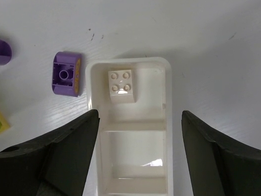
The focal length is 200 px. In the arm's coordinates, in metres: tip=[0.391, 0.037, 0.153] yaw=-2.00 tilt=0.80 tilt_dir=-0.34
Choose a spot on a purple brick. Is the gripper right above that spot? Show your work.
Purple brick: at (66, 74)
Going straight down, the gripper lands at: (151, 96)
Offset right in the image ≈ -0.120 m
Offset up in the image ≈ 0.030 m
Image right, in the arm's axes = (cos(yaw), sin(yaw)) = (cos(-2.00), sin(-2.00)) = (-0.416, -0.909)
Image up, in the arm's axes = (-sin(yaw), cos(yaw)) = (0.909, -0.416)
Move = offset right · image right + offset up · image up = -0.120 · (-0.416, -0.909) + 0.030 · (0.909, -0.416) = (0.077, 0.097) m
Target = tip + move = (0.391, 0.037) + (0.077, 0.097) = (0.468, 0.134) m
Length of the move = √(0.077² + 0.097²) = 0.124 m
Lined up (within 0.02 m)? 0.124 ≥ 0.02, so no
